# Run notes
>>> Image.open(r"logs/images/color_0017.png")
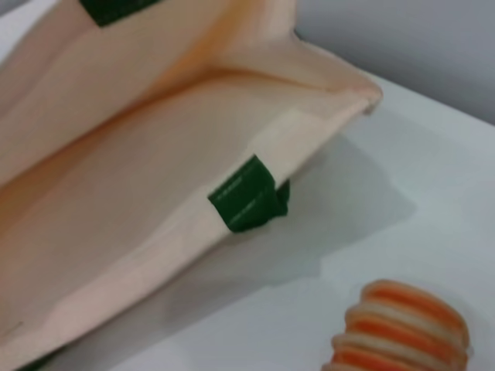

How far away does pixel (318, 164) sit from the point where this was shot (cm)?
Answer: 34.1
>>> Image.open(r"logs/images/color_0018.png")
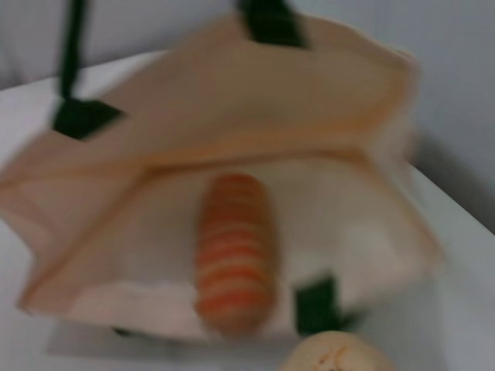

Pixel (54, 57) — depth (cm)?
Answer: 71.1
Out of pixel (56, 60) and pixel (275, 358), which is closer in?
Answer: pixel (275, 358)
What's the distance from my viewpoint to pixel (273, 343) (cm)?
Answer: 34.8
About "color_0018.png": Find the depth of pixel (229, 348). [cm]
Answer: 35.5
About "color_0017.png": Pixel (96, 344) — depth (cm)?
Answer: 30.1
